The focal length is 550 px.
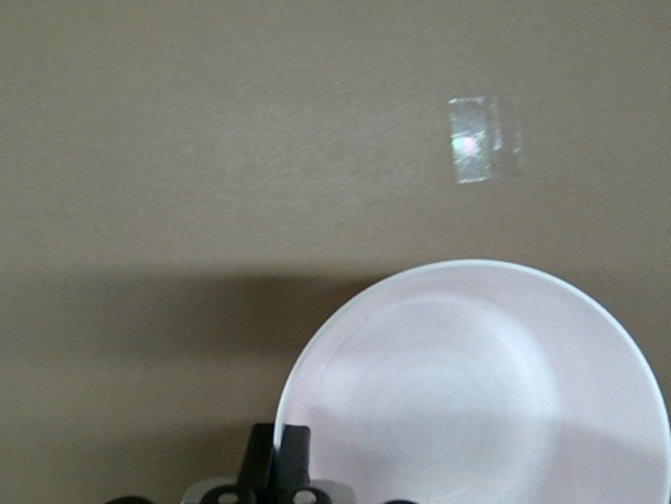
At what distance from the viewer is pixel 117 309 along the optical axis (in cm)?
18.7

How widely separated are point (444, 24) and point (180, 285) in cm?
12.7

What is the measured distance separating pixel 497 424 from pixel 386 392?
0.133 ft

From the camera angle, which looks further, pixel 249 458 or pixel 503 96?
pixel 503 96

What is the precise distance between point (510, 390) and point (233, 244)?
0.108 meters

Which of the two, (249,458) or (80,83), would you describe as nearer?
(249,458)

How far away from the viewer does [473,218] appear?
19.0cm

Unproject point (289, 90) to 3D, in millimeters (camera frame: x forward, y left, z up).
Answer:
(185, 16, 55)

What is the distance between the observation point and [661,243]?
193 millimetres

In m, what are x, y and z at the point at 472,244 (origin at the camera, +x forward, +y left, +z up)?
(0.190, -0.047, 0.002)

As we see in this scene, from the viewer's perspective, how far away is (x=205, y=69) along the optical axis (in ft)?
0.600

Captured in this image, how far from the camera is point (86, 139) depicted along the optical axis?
0.600 ft

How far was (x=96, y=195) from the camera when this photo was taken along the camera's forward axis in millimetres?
184

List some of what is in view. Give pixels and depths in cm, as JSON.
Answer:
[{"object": "pink bowl", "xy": [477, 416], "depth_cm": 19.2}]

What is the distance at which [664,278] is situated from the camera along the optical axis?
0.193 meters

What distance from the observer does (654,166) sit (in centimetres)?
19.1

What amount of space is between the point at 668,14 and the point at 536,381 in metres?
0.132

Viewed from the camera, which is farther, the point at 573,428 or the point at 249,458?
the point at 573,428
